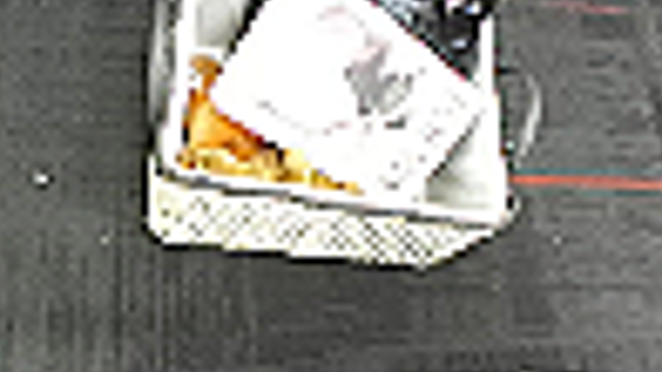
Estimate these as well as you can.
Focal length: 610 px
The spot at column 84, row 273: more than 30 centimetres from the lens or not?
Yes.

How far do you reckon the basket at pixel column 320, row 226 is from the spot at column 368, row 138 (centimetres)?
Approximately 11.6 centimetres.

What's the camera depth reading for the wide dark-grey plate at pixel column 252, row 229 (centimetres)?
Wide dark-grey plate not found.

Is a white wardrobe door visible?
No.

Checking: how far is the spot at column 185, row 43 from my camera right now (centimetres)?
Approximately 62.9 centimetres.

